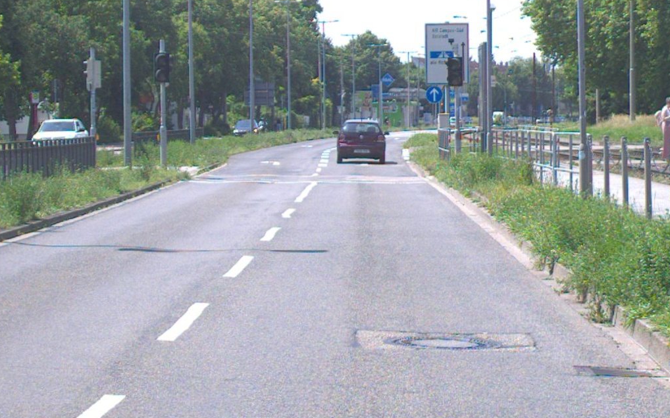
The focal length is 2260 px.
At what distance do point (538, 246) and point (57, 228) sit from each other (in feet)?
23.2

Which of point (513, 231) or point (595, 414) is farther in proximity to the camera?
point (513, 231)

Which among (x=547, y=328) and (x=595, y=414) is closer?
(x=595, y=414)

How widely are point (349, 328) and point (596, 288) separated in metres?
2.83

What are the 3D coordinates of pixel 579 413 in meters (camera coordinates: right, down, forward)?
(1.30, 1.08, 11.99)

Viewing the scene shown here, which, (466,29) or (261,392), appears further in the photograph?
(466,29)

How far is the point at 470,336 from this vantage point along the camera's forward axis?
16461 millimetres

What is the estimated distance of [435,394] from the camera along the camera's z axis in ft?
42.4

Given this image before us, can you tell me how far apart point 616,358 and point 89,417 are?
177 inches

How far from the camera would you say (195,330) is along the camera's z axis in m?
16.5

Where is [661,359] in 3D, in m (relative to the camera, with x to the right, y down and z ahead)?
(2.15, 0.99, 14.84)

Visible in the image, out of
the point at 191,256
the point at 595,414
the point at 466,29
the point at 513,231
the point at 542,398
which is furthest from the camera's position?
the point at 466,29

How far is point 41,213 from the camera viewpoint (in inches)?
1163

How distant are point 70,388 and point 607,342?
4450 mm

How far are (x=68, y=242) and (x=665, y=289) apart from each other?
1344cm

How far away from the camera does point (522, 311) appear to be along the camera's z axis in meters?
18.5

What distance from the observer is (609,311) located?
54.9 ft

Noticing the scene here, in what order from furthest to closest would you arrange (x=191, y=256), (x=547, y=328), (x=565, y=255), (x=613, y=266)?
(x=191, y=256) → (x=565, y=255) → (x=613, y=266) → (x=547, y=328)

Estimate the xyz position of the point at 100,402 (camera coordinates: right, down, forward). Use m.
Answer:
(-1.26, 1.04, 12.28)

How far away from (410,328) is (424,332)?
254 millimetres

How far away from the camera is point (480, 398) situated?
503 inches

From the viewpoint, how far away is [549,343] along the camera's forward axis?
52.2 ft

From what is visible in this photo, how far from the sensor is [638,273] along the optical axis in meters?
16.4
